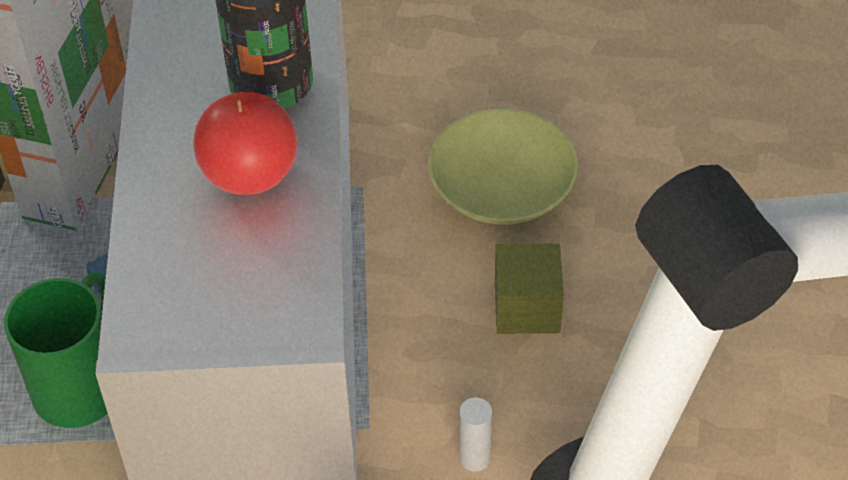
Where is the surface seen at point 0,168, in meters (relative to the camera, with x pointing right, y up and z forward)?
(-0.628, 0.106, 2.398)

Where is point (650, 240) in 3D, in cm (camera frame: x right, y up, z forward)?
(14.4, 0.0, 102.4)

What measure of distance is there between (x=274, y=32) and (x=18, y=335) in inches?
13.77

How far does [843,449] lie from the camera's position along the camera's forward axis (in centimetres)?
136.9

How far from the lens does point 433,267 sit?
149.7 centimetres

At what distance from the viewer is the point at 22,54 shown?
134.7 centimetres

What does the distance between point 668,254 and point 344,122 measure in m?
0.643

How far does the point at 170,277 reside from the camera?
121.7 centimetres

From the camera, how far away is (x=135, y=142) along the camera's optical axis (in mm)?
1303

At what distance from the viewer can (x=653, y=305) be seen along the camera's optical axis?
1.051m

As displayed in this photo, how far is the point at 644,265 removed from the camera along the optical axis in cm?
149.5

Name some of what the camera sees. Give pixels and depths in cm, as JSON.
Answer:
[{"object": "bowl", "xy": [502, 166], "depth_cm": 156.8}, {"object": "cylinder", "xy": [475, 434], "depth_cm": 131.5}]

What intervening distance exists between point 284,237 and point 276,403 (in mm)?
129

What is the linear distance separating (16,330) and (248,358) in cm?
28.6

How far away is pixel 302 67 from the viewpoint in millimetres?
1298

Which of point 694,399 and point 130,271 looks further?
point 694,399

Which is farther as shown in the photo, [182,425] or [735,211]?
[182,425]

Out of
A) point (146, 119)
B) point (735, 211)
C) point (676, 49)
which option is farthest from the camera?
point (676, 49)
